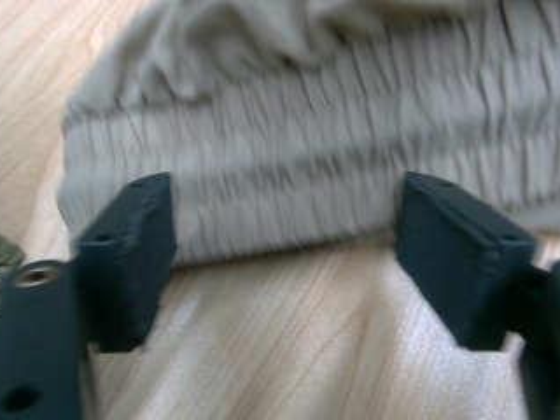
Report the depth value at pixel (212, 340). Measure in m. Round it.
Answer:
0.11 m
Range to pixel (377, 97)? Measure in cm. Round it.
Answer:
12 cm
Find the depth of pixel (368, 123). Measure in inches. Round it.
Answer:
5 in
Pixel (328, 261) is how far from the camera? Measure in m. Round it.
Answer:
0.12 m
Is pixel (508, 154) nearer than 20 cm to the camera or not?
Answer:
Yes
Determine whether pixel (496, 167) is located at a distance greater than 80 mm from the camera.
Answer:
Yes
